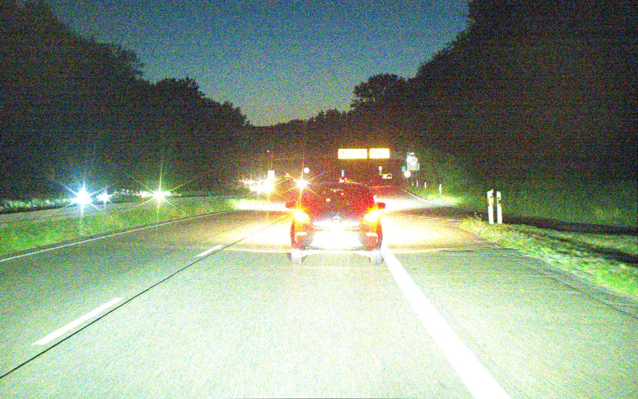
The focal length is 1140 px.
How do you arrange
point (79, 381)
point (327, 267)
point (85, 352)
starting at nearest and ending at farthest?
1. point (79, 381)
2. point (85, 352)
3. point (327, 267)

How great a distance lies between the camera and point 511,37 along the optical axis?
225 ft

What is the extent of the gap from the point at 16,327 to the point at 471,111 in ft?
217

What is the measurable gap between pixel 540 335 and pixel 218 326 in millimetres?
3356

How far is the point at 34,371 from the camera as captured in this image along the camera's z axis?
355 inches

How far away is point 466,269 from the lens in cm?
1985

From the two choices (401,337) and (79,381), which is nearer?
(79,381)

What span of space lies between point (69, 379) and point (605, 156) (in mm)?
43838

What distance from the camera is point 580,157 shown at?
55.3 m

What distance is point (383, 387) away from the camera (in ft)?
27.7

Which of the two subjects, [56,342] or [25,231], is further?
[25,231]

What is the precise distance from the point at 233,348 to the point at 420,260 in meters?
11.9

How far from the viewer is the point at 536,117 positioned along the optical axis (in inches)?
2430

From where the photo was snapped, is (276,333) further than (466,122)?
No

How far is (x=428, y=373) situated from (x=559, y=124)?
4439cm

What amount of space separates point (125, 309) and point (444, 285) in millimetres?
5462

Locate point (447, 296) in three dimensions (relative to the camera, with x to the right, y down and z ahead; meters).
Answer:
(1.74, 1.34, 15.17)

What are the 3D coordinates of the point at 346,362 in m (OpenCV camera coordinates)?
(0.25, 1.41, 9.64)

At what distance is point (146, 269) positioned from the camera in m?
19.3

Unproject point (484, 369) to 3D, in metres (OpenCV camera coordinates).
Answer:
(1.37, 1.42, 9.33)

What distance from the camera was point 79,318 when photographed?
1255 cm

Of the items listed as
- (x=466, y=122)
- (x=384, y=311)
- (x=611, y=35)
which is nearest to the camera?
(x=384, y=311)

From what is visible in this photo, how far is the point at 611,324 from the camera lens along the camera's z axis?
491 inches
